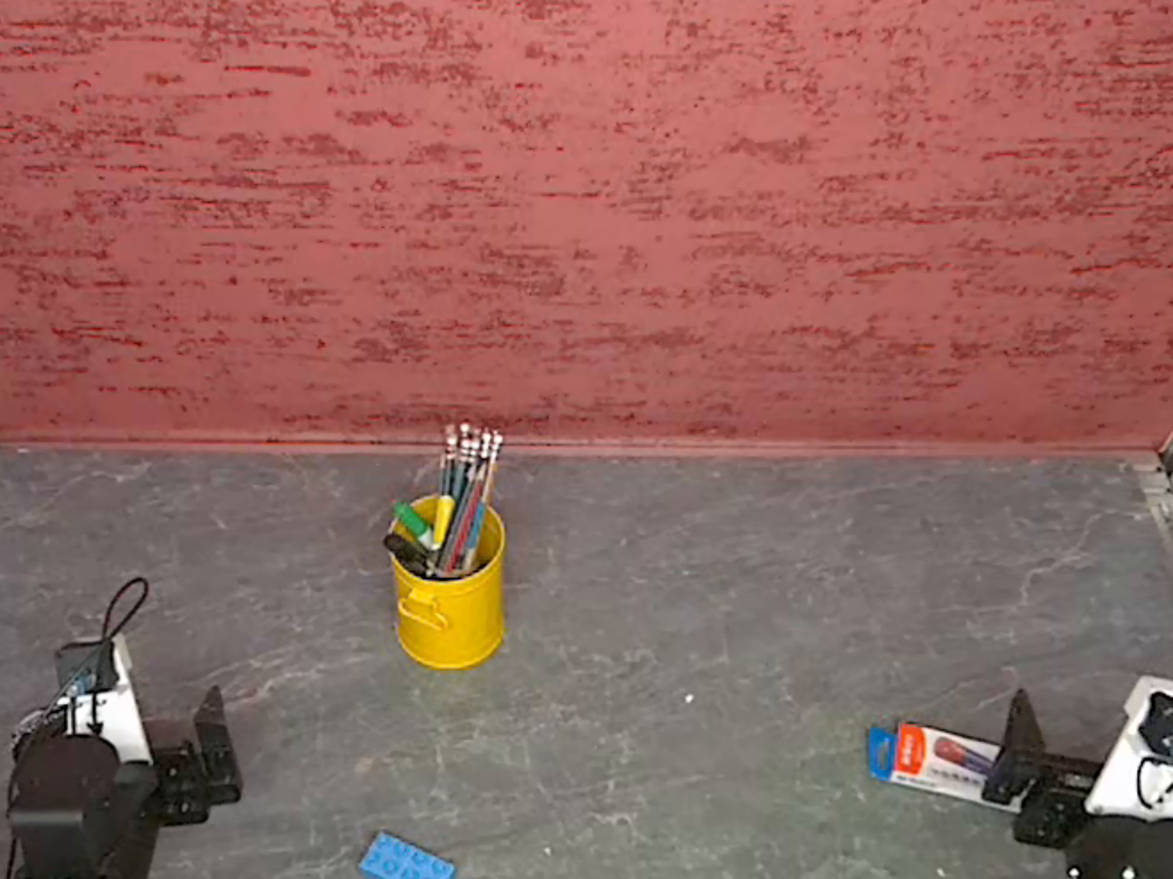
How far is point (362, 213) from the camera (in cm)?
105.7
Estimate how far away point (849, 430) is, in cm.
124.1
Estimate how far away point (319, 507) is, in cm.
119.9
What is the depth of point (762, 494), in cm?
120.8
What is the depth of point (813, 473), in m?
1.230
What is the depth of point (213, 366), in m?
1.196
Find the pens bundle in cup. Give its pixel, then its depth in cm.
(439, 537), 101.8 cm
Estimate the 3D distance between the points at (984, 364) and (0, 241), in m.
0.878
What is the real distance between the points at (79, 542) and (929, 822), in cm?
77.0
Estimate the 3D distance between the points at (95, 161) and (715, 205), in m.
0.499
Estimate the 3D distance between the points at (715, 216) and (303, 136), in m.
0.336
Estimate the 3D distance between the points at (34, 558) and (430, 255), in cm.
44.5
